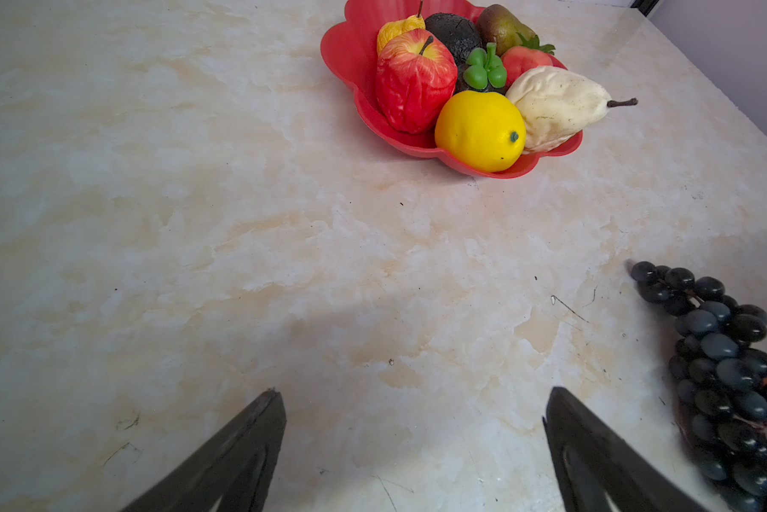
Camera frame question: should the TCP go up or down to point at the red scalloped fruit bowl at [348, 44]?
A. down B. up
B
In this image, is the lemon at [481, 130] less than 5 in from the tips of the fingers?
A. No B. Yes
A
From the wrist camera view, is the red scalloped fruit bowl at [348, 44] on the gripper's left side?
A. No B. Yes
B
